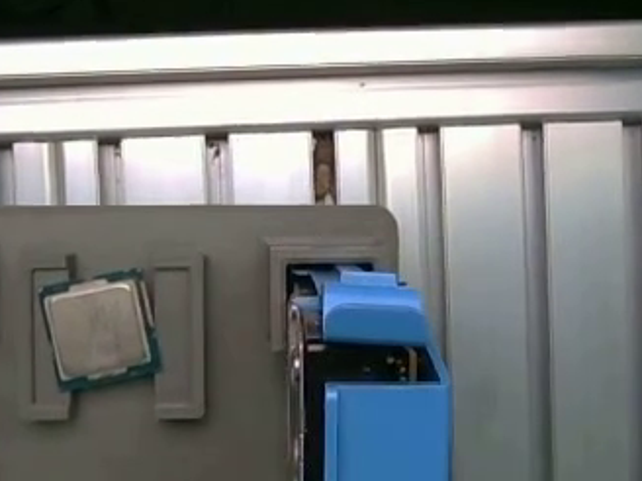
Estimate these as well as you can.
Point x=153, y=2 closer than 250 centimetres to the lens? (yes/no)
yes

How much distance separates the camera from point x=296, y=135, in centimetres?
29.3

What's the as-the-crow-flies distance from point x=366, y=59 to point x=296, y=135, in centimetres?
3.9

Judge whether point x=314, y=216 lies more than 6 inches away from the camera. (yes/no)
yes

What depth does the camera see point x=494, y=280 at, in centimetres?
29.8

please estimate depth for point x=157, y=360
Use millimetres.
273

